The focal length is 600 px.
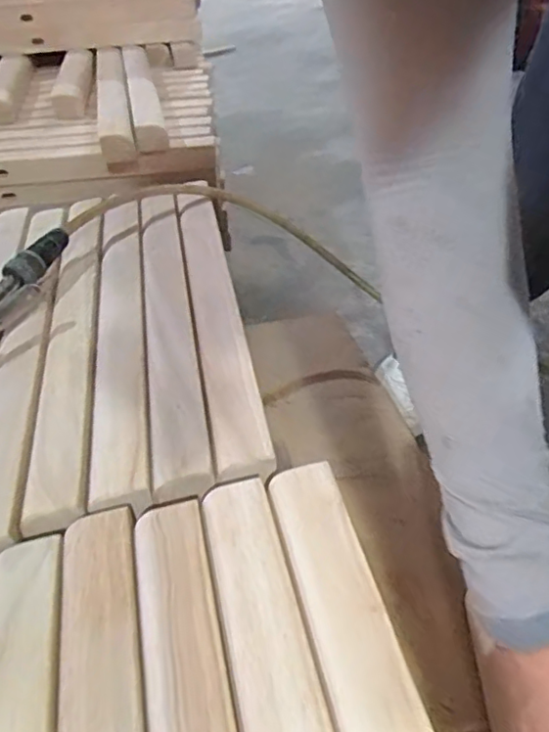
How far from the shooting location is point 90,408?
0.42 m

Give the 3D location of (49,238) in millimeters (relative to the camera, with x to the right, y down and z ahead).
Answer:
(-203, -115, 539)

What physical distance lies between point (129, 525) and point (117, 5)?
49.83 inches

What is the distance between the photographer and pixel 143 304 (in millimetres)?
506

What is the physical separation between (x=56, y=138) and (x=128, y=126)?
5.14 inches

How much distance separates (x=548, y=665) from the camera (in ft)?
0.82

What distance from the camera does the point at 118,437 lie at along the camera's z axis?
39.5cm

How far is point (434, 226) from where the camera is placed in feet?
0.88

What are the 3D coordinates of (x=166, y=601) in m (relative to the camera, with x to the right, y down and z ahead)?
(-0.054, 0.119, 0.302)

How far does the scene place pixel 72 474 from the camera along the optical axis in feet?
1.22

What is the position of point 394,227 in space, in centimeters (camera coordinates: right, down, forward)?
(5.6, -6.5, 27.9)

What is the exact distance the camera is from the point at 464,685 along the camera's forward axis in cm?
44.1

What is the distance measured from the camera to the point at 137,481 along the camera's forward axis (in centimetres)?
36.6

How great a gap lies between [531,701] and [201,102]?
2.770ft

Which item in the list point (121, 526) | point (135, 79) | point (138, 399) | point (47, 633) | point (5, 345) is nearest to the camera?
point (47, 633)

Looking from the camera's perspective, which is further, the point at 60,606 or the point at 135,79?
the point at 135,79

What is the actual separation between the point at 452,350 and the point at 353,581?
0.416 ft

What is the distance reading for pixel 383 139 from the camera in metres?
0.27

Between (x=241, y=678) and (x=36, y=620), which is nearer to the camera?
(x=241, y=678)

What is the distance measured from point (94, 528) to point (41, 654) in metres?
0.07

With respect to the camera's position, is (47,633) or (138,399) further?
(138,399)

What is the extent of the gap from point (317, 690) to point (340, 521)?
0.289 feet

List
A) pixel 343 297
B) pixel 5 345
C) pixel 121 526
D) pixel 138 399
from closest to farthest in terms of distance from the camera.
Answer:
pixel 121 526 → pixel 138 399 → pixel 5 345 → pixel 343 297
